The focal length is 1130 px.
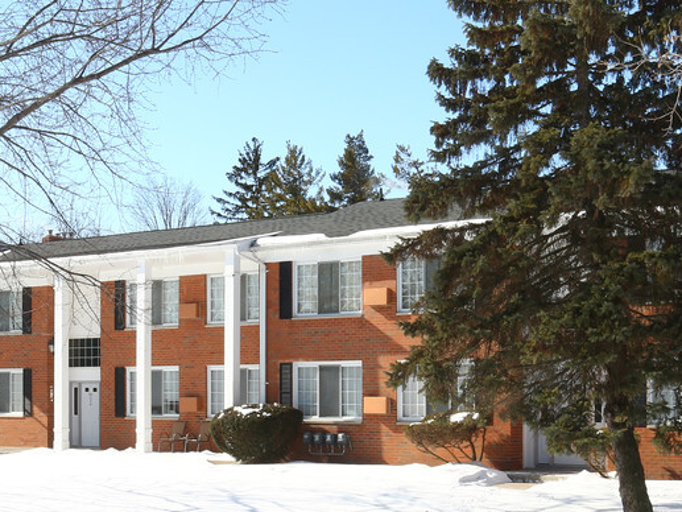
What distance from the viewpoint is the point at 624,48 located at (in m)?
14.4

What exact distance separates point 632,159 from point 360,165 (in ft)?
148

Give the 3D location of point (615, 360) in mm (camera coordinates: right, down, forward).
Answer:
(3408, 1305, 14013)

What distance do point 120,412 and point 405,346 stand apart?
9.38m

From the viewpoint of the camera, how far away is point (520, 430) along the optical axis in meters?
23.8

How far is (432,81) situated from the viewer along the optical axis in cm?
1556

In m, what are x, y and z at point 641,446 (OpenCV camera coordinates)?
(5.79, 3.67, 21.65)

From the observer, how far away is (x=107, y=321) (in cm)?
3089

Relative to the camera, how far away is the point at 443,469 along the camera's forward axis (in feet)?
74.2

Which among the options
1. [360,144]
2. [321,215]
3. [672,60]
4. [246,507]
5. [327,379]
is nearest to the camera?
[672,60]

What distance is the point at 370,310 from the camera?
25.9 m

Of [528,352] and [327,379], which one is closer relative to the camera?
[528,352]

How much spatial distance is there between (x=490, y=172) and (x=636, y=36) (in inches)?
101

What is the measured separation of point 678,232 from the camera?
15.2 metres

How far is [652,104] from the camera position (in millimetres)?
14732

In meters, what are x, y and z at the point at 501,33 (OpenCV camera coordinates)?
(2.14, -2.95, 15.19)

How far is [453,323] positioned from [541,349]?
1.20 m

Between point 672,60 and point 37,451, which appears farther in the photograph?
point 37,451

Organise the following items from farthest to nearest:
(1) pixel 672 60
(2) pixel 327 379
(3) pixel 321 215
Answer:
(3) pixel 321 215 → (2) pixel 327 379 → (1) pixel 672 60

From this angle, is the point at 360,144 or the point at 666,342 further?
the point at 360,144

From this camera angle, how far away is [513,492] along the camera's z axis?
67.0ft

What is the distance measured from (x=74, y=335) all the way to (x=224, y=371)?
5.66 meters

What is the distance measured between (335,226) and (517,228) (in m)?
13.4
